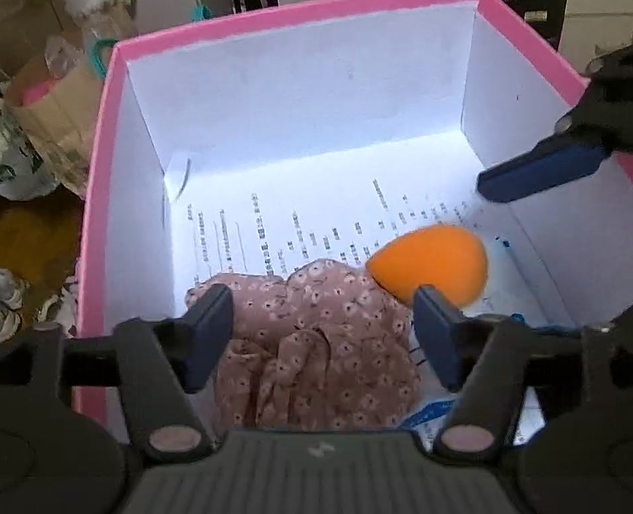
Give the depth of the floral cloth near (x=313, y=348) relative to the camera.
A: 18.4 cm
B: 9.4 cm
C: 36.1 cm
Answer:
A
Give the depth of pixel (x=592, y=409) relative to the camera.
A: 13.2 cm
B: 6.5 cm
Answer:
B
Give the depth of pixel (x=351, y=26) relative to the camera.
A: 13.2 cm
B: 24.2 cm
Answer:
B
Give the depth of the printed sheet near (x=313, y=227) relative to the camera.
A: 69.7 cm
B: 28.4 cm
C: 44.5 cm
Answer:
B
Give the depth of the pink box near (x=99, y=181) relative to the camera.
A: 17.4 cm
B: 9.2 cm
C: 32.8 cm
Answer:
A
